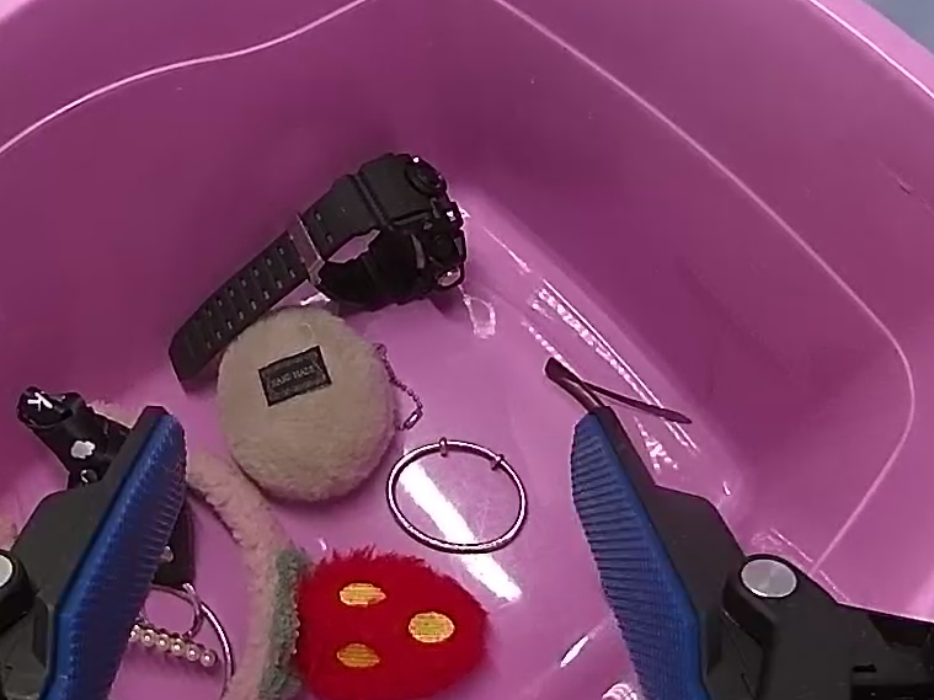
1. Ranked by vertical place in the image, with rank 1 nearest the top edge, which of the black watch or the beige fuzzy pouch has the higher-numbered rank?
the beige fuzzy pouch
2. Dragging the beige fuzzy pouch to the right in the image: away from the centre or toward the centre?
toward the centre
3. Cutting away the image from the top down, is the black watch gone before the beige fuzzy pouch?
yes
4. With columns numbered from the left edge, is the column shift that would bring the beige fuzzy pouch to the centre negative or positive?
positive
